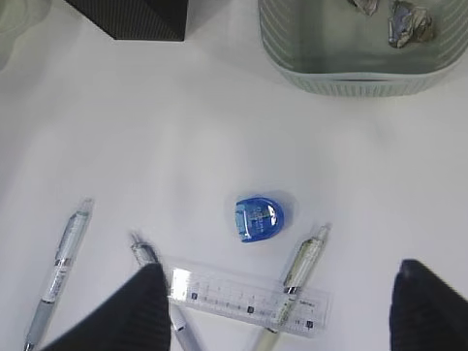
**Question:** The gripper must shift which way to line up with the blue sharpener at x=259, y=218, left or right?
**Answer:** Left.

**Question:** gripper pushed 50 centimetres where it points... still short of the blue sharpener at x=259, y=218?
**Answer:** No.

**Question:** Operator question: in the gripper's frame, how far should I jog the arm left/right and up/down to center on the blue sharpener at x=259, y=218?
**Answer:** Left by 1.0 centimetres, down by 12.5 centimetres.

